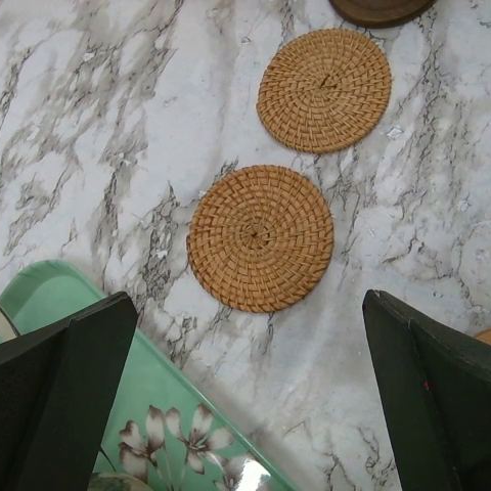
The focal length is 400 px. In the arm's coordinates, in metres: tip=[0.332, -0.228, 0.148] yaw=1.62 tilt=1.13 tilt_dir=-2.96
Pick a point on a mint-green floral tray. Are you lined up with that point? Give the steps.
Mint-green floral tray: pixel (167, 437)
Where the gripper would land if it went straight down: (307, 321)
Error right in the picture ≈ -0.101 m
Error up in the picture ≈ -0.078 m
Picture right, in the arm's axes = (cos(yaw), sin(yaw)) = (cos(1.62), sin(1.62)) = (-0.049, 0.999)
Picture up, in the arm's axes = (-sin(yaw), cos(yaw)) = (-0.999, -0.049)
Move = error right × picture right + error up × picture up = -0.101 × (-0.049, 0.999) + (-0.078) × (-0.999, -0.049) = (0.083, -0.097) m
New position = tip + move = (0.332, -0.228) + (0.083, -0.097) = (0.415, -0.325) m
Length of the move = √(0.083² + (-0.097)²) = 0.128 m
Lined up (within 0.02 m)? 0.128 ≥ 0.02, so no
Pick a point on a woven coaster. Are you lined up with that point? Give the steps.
Woven coaster: pixel (260, 239)
Where the gripper would land if it went straight down: (307, 321)
Error right in the picture ≈ -0.031 m
Error up in the picture ≈ 0.058 m
Picture right, in the arm's axes = (cos(yaw), sin(yaw)) = (cos(1.62), sin(1.62)) = (-0.049, 0.999)
Picture up, in the arm's axes = (-sin(yaw), cos(yaw)) = (-0.999, -0.049)
Move = error right × picture right + error up × picture up = -0.031 × (-0.049, 0.999) + 0.058 × (-0.999, -0.049) = (-0.056, -0.034) m
New position = tip + move = (0.332, -0.228) + (-0.056, -0.034) = (0.276, -0.262) m
Length of the move = √((-0.056)² + (-0.034)²) = 0.066 m
Lined up (within 0.02 m)? 0.066 ≥ 0.02, so no
